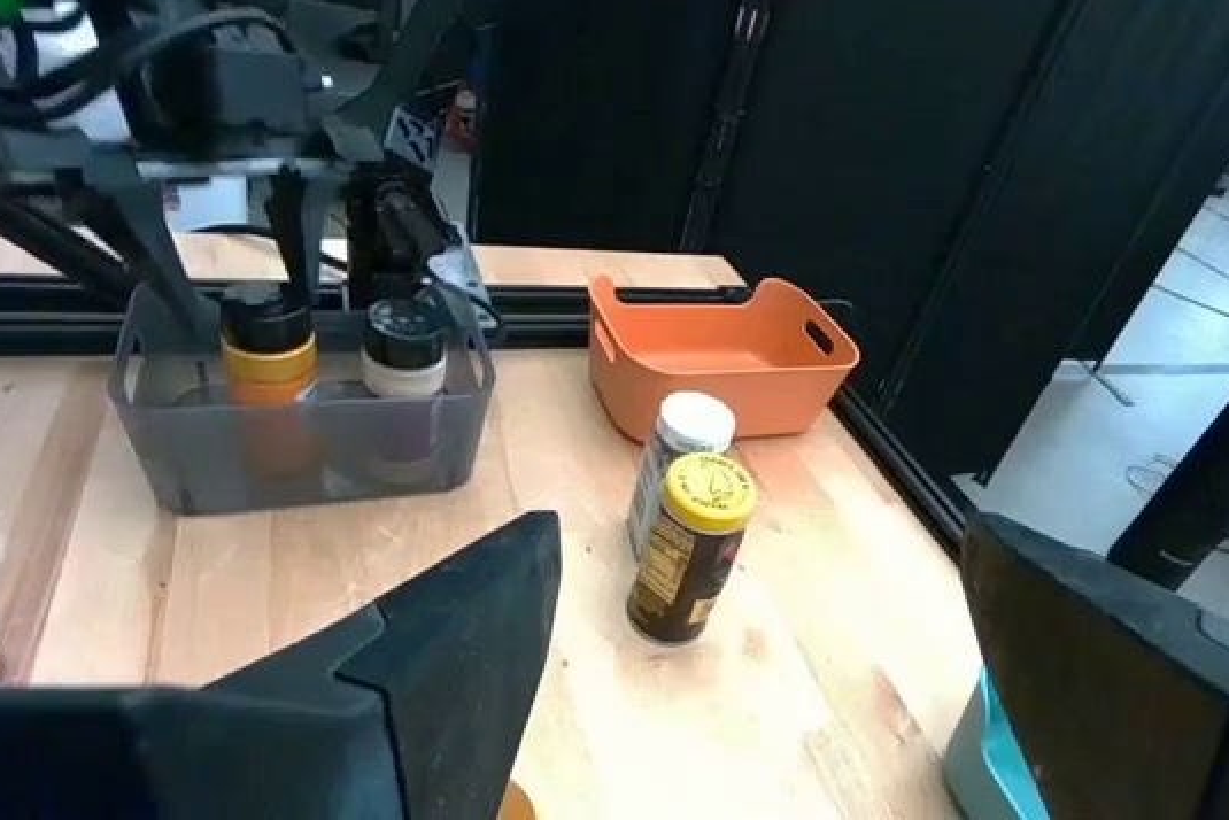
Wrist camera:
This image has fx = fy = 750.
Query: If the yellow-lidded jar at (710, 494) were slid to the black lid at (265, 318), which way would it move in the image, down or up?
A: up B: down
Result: A
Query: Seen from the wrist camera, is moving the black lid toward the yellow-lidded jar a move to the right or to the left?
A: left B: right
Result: B
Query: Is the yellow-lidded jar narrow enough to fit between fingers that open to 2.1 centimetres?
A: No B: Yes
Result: A
